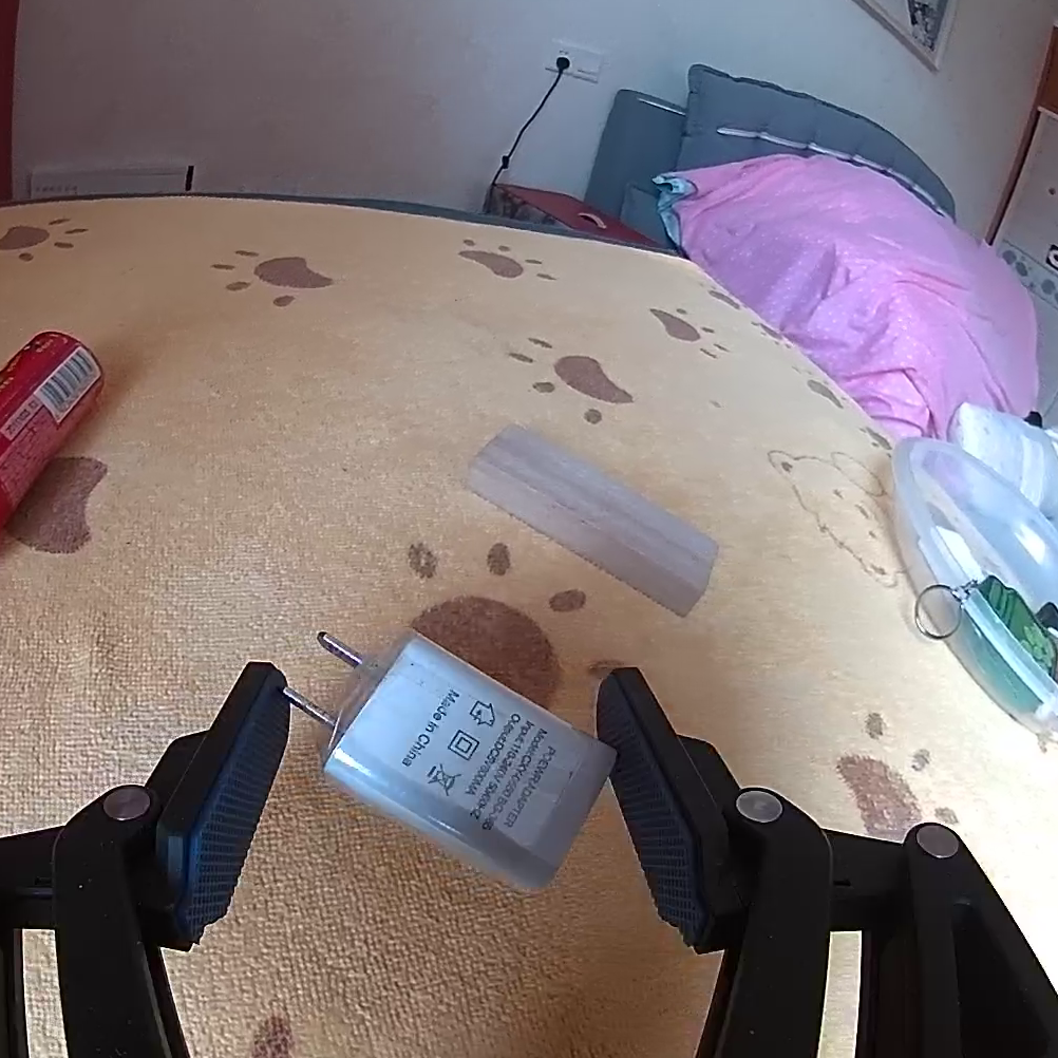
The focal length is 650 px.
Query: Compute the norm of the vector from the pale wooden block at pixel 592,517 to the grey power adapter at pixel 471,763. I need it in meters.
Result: 0.132 meters
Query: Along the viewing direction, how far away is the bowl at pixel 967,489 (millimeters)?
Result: 341 millimeters
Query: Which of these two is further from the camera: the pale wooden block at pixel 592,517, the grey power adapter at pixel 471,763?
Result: The pale wooden block
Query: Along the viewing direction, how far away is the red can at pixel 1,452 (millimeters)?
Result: 156 millimeters
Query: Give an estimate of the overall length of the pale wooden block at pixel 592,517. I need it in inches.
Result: 3.6 inches
